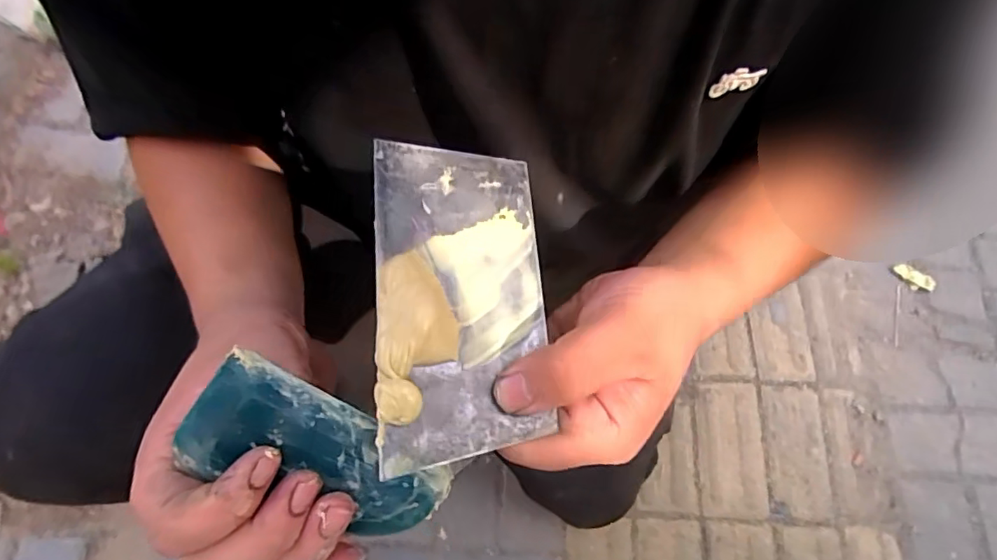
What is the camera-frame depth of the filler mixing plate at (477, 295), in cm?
22.7
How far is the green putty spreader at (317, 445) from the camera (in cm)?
21.2
